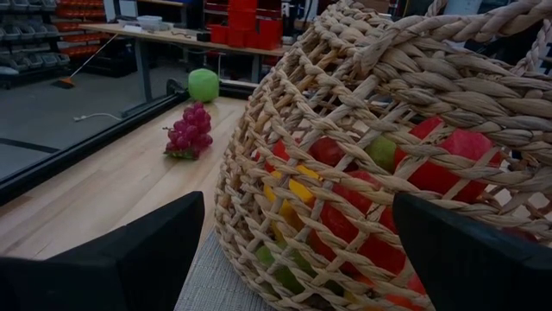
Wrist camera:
The range offset of pixel (151,104) beyond pixel (225,144) is 4 in.
In the comparison between pixel (517,231) and pixel (92,94), the closer to the camera is pixel (517,231).
Pixel (32,133) is at a depth of 86 in.
Looking through the camera, pixel (507,177) is about 5 in away.
Pixel (423,245) sits 3 in from the camera.
